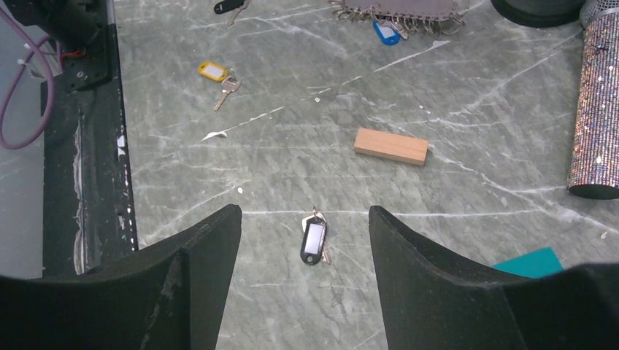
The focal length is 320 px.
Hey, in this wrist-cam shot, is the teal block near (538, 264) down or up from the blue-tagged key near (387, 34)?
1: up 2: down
2: down
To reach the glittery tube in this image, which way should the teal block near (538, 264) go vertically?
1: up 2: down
1: up
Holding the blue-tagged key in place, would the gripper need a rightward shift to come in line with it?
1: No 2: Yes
2: Yes
